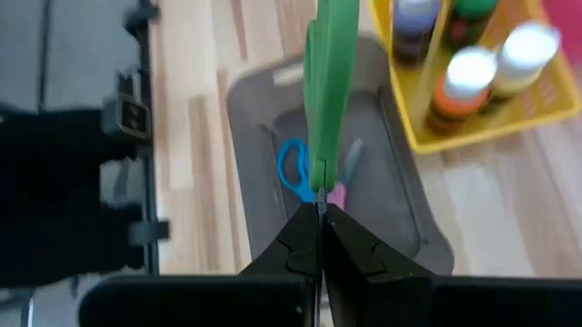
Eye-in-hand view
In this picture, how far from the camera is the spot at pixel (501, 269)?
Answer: 24.5 centimeters
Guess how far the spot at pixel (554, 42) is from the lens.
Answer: 17.3 centimeters
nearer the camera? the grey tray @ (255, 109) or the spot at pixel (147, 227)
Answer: the grey tray @ (255, 109)
